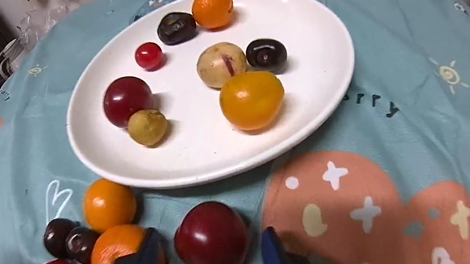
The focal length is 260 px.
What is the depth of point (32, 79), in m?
0.359
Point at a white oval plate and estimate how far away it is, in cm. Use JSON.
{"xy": [214, 160], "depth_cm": 16.8}
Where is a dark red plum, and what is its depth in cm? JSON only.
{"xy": [211, 237], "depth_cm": 12.0}
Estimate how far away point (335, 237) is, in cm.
12.6
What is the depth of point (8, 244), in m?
0.201
